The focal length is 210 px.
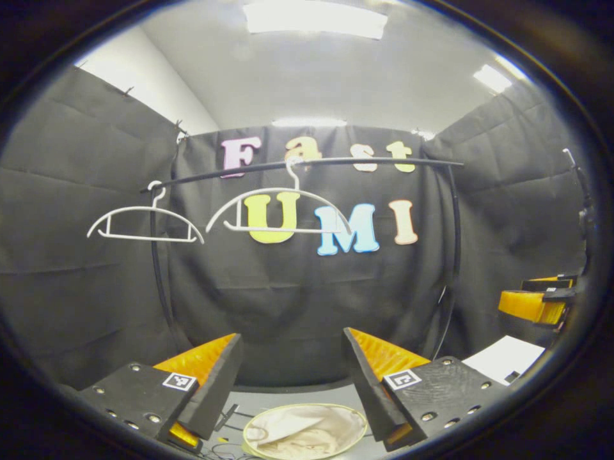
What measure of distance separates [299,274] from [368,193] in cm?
66.1

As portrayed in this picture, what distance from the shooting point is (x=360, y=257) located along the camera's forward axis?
1061mm

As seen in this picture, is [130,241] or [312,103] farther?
[312,103]

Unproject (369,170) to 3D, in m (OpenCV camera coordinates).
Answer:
(0.394, -0.416, 1.187)

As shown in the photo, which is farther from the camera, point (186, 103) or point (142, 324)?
point (186, 103)

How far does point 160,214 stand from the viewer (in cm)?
97.3

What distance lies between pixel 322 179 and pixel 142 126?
3.991ft

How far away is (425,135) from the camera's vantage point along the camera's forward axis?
47.34 inches

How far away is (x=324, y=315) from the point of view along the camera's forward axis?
3.253ft

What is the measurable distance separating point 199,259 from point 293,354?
81.1 cm

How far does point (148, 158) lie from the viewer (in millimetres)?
892

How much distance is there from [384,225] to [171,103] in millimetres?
2054

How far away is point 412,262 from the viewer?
1.04 meters

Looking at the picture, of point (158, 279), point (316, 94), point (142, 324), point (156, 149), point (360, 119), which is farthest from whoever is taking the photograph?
point (360, 119)

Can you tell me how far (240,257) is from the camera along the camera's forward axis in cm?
100.9

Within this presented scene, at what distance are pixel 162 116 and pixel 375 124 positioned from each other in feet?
8.51

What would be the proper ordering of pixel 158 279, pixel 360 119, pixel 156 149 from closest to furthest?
pixel 158 279, pixel 156 149, pixel 360 119

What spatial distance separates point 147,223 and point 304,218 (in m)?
0.91

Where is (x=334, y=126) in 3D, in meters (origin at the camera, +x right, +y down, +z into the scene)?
(0.216, -0.845, 1.288)

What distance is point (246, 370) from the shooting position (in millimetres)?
922

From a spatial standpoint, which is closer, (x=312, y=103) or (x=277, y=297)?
(x=277, y=297)

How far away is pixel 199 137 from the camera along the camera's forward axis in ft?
3.99

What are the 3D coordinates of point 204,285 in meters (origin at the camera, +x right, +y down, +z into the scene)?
(-0.543, 0.341, 0.954)
